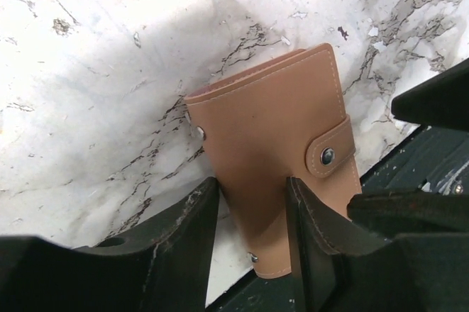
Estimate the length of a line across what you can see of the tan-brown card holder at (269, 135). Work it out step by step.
Actual size ≈ 7.5 cm
Edge pixels: (222, 190), (353, 136)
Size in the image = √((353 − 222)² + (190 − 136)²) = 142 px
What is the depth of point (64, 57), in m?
0.111
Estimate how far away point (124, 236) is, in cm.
7.9
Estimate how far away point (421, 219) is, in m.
0.106
